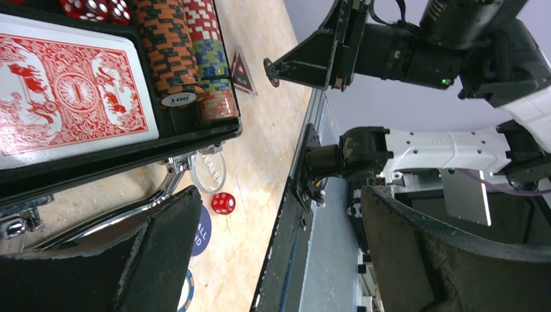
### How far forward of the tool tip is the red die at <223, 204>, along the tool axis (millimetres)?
~62 millimetres

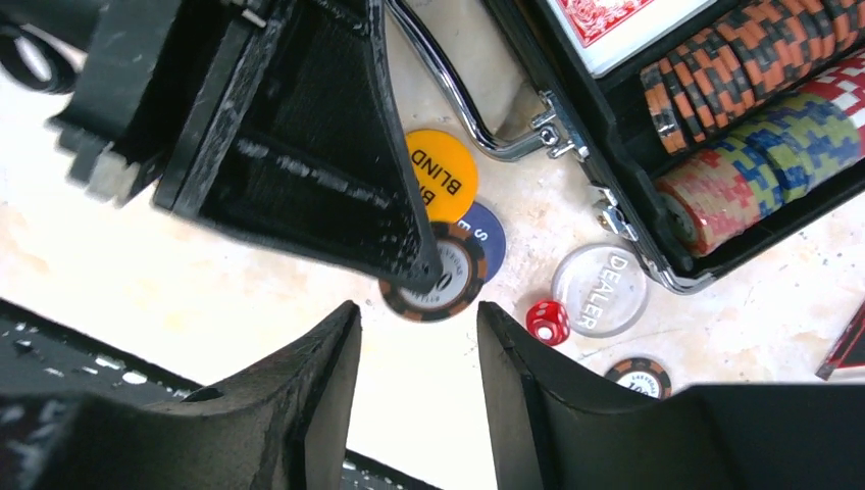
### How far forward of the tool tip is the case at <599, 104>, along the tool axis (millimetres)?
~75 millimetres

